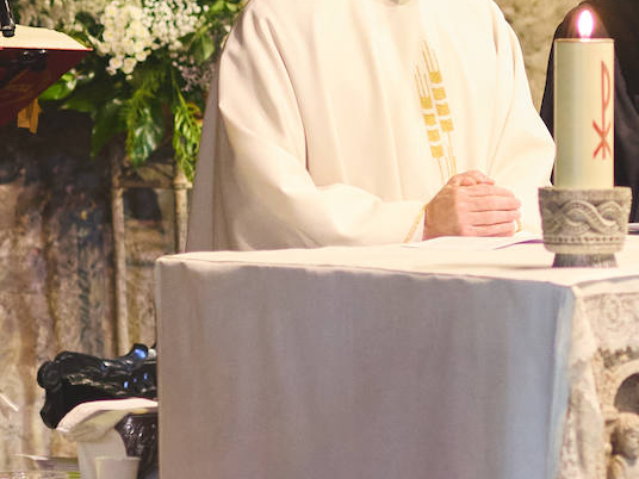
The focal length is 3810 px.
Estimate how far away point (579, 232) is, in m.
4.61
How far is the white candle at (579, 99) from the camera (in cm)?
472.5
